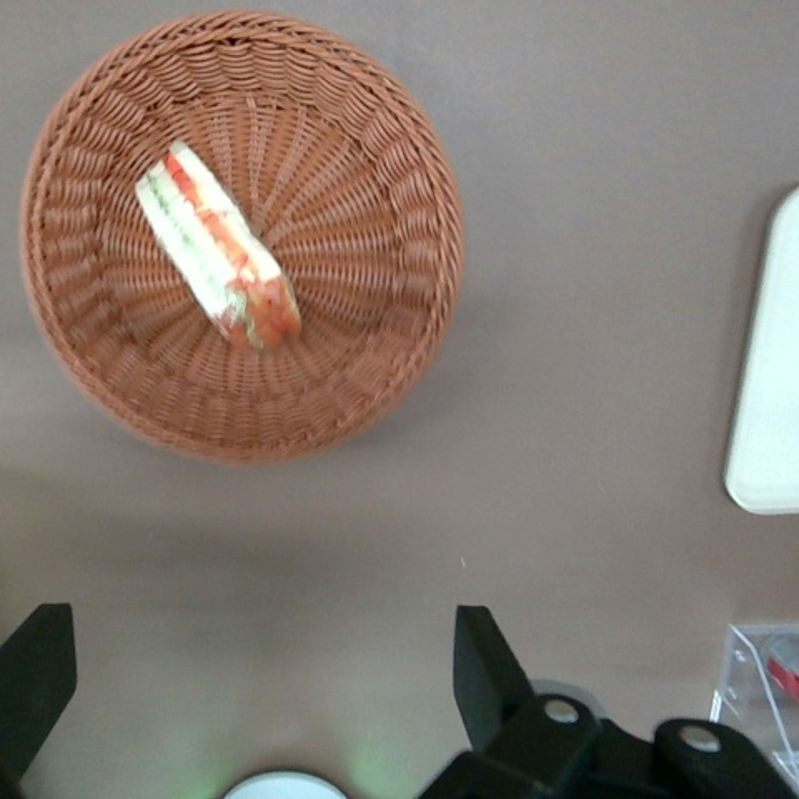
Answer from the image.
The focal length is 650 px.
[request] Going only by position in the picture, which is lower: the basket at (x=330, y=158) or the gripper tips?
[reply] the gripper tips
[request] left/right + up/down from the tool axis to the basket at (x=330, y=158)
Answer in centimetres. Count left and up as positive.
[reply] -2.3, 17.5
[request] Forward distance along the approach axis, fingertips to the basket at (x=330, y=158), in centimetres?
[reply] 31.7
